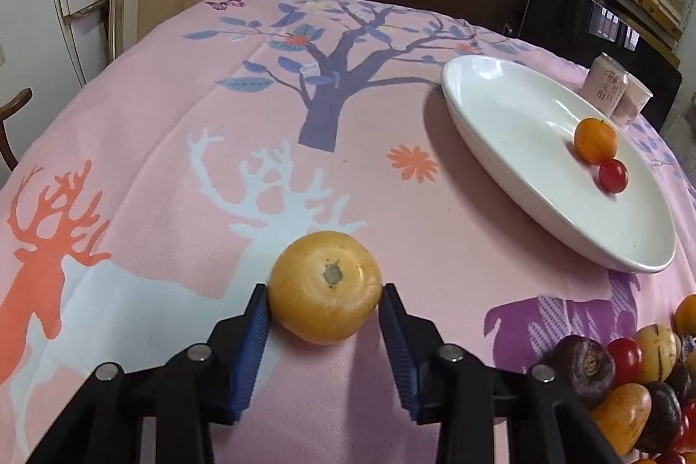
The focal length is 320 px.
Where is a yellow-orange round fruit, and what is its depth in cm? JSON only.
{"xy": [326, 286], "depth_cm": 10.5}
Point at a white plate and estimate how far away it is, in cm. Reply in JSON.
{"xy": [525, 144], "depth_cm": 21.8}
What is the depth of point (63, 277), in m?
0.114
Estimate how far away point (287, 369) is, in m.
0.112
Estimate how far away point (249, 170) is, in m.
0.174
